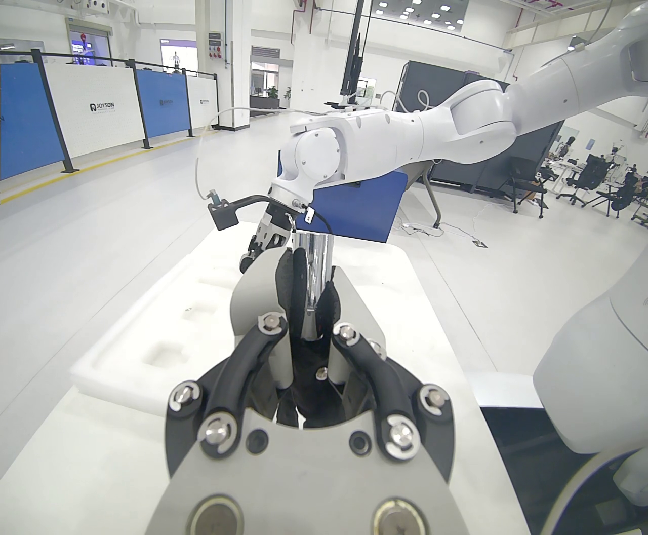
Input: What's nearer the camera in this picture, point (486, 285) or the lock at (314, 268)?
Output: The lock at (314, 268)
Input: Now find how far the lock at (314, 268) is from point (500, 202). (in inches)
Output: 198.7 inches
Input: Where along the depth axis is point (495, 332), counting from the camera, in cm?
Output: 146.0 centimeters
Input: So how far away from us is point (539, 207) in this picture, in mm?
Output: 4050 millimeters
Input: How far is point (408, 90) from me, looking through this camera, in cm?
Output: 332.6 centimeters
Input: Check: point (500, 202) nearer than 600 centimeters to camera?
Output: Yes
